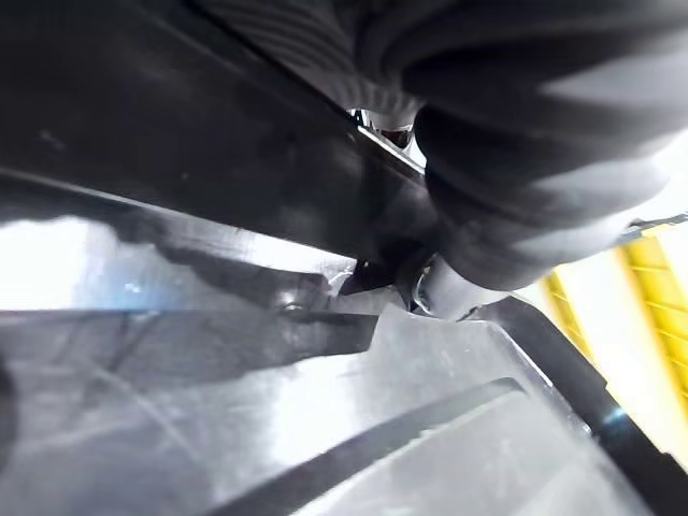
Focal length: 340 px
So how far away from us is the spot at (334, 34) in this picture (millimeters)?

I'd say 76 mm.

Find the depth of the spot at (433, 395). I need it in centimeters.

I'd estimate 14.4 cm.

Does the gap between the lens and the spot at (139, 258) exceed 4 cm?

yes

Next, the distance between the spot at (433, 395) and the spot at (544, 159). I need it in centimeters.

I get 10.9 cm.

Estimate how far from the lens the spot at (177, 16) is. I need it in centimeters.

The spot at (177, 16) sits about 6.6 cm away.

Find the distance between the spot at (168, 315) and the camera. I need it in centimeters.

10.0 cm from the camera.

